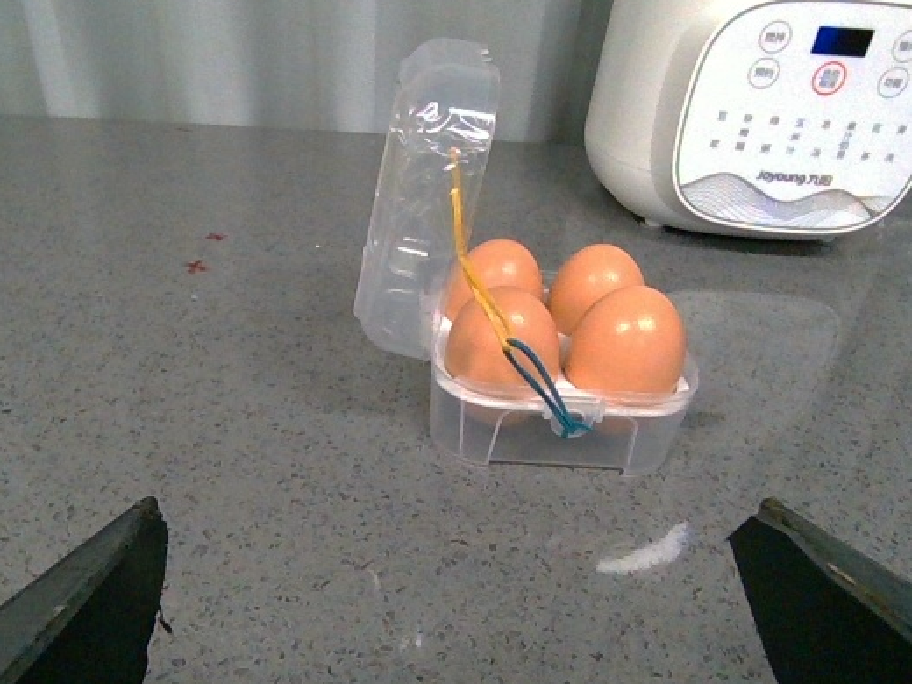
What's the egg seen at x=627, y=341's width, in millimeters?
41 millimeters.
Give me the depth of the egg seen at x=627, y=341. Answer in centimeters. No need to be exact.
24 centimeters.
